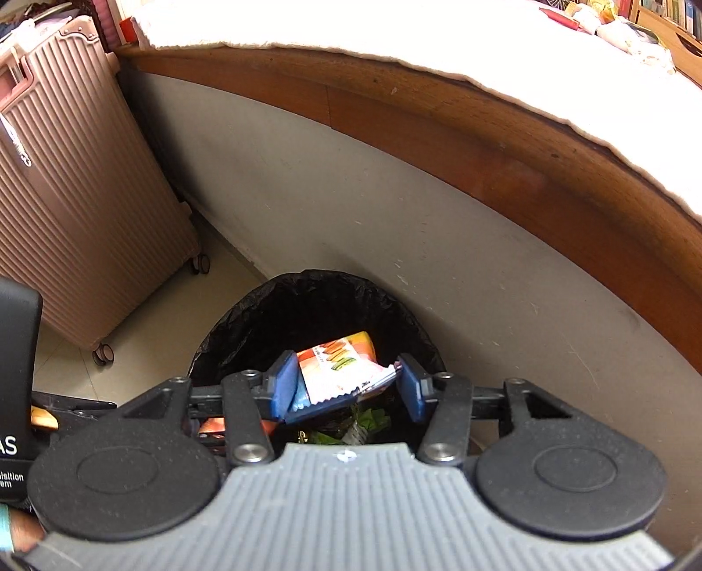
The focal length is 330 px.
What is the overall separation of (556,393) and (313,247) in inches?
13.82

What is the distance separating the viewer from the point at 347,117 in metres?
0.192

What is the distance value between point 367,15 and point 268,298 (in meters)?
0.303

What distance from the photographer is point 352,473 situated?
5.1 cm

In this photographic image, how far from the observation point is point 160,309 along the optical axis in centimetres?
82.5

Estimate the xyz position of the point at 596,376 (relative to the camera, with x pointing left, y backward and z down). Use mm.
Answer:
(-197, -197, 75)

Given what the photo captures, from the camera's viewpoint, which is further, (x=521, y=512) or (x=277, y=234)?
(x=277, y=234)

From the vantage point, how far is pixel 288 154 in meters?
0.322

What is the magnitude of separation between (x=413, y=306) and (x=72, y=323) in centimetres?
80.1

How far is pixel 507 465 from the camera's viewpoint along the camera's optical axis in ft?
0.162

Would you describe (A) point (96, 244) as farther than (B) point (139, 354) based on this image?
No

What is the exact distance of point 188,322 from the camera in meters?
0.798

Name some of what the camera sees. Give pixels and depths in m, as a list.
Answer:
- orange wrapper [338,365]: 0.138 m
- open bin [245,307]: 0.359 m
- bed [439,132]: 0.149 m
- ribbed pink suitcase [79,197]: 0.480 m

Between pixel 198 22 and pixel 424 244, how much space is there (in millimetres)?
351

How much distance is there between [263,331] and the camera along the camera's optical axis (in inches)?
15.50

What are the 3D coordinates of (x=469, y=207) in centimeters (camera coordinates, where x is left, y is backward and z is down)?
(-7.8, -19.9, -4.8)

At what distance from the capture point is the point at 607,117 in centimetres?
8.7

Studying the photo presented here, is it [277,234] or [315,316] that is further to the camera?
[277,234]
